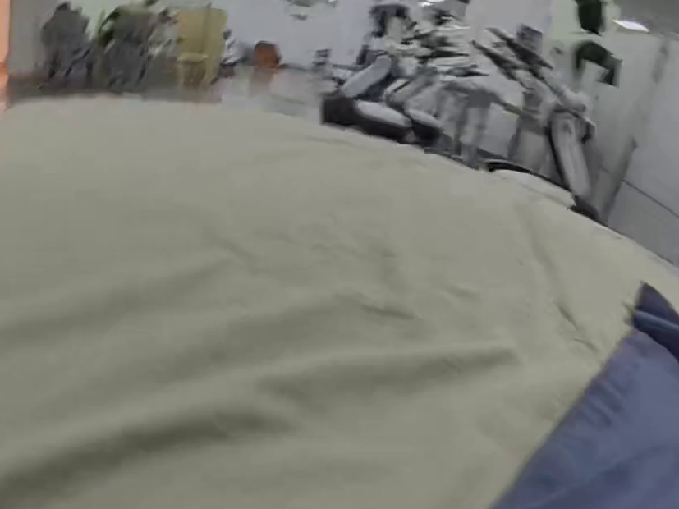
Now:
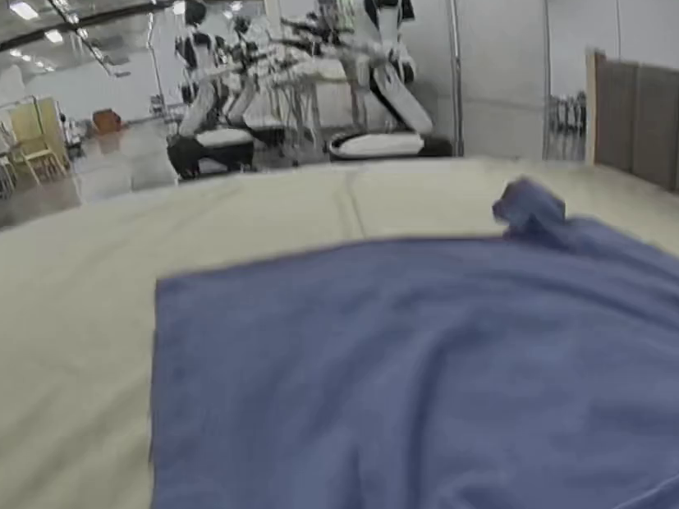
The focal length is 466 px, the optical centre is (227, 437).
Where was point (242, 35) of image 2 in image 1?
[436, 27]
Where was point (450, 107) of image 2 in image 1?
[607, 182]
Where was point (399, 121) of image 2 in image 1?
[558, 174]
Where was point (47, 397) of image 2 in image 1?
[200, 266]
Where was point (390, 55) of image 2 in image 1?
[578, 108]
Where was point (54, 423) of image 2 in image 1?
[209, 298]
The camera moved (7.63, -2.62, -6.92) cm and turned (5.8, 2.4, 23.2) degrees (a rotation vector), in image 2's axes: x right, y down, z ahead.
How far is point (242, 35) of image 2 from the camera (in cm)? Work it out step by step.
In image 1: (436, 27)
Lens distortion: too large to triangulate
Depth ≈ 376.3 cm
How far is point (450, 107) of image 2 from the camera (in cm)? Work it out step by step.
In image 1: (607, 182)
Lens distortion: too large to triangulate
Depth ≈ 277.2 cm
